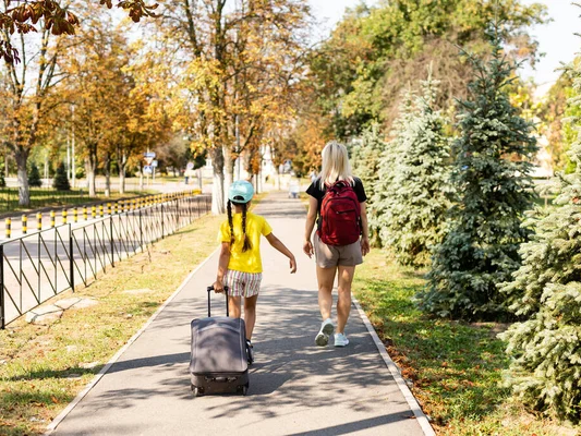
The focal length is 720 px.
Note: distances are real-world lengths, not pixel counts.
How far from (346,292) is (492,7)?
3464 centimetres

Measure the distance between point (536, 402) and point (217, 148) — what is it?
28.6 m

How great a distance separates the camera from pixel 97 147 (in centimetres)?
5570

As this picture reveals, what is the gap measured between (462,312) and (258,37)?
24.2 m

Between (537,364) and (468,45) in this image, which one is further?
(468,45)

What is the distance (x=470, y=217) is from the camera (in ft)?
31.0

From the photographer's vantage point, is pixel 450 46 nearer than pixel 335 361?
No

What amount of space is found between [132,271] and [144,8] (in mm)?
8387

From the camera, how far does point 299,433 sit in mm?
5084

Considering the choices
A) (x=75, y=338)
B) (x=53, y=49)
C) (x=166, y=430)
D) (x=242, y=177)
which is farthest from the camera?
(x=242, y=177)

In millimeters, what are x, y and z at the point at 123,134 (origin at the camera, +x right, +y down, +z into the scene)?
(-12432, -6216, 53308)

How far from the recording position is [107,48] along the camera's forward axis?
42.6 metres

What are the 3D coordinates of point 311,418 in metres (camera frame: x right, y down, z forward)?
(0.16, 1.51, 5.42)

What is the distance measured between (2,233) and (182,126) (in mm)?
9965

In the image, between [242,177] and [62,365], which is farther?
[242,177]

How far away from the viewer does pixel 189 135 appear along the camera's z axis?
114ft

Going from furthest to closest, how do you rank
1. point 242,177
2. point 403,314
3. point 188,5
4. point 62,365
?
1. point 242,177
2. point 188,5
3. point 403,314
4. point 62,365

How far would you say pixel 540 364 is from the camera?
5378mm

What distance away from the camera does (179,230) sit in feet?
84.2

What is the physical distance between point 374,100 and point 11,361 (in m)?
33.3

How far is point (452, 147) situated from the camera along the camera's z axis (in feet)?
31.0

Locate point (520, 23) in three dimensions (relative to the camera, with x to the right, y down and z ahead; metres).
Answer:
(13.26, -11.22, 41.59)

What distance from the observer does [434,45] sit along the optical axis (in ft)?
120
